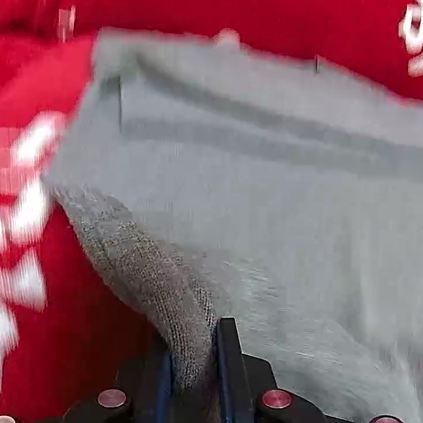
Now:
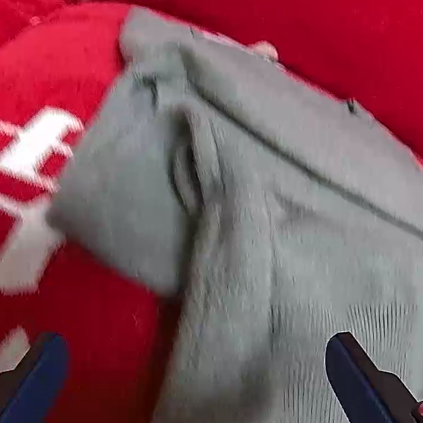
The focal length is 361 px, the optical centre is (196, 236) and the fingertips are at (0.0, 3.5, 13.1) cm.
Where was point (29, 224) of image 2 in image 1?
[33, 193]
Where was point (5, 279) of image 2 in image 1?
[19, 232]
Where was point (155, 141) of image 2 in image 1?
[122, 120]
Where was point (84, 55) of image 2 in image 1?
[63, 75]
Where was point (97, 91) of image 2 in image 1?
[74, 97]
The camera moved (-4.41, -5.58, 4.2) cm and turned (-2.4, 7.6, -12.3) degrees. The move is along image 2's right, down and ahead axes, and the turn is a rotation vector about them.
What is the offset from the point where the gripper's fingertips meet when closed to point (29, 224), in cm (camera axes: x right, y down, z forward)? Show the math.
Same point in image 1: (33, 193)
Lens distortion: too large to triangulate
Estimated depth ≈ 15.1 cm
Right of the camera ≈ -7.6 cm
Down from the camera ≈ -0.5 cm
From the fingertips = (right, down, depth) − fingertips = (-7.6, -0.5, 15.1) − (0.0, 3.5, 13.1) = (-7.6, -4.0, 2.0) cm
Between the fingers? no
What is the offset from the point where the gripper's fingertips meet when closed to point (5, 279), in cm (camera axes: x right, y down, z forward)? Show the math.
Same point in image 1: (19, 232)
Lens distortion: too large to triangulate
Estimated depth ≈ 13.6 cm
Right of the camera ≈ -8.0 cm
Down from the camera ≈ 1.8 cm
From the fingertips = (right, down, depth) − fingertips = (-8.0, 1.8, 13.6) − (0.0, 3.5, 13.1) = (-8.0, -1.7, 0.5) cm
Between the fingers? no
